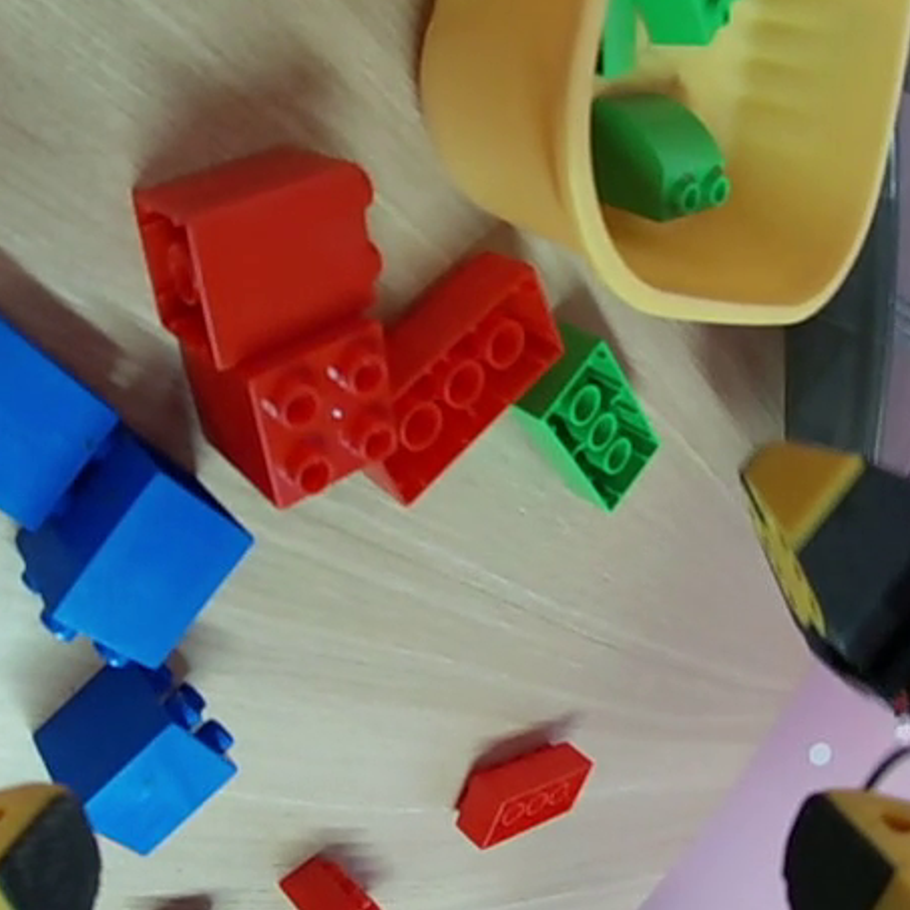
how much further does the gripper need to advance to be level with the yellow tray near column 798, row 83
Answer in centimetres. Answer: 22.1
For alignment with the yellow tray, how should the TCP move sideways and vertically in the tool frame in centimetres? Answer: 12.5 to the right, 7.6 up
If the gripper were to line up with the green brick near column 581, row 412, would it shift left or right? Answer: right
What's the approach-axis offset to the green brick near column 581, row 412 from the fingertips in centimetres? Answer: 17.6
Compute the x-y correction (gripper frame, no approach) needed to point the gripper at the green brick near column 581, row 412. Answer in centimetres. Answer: 4.4 to the right, 2.9 down
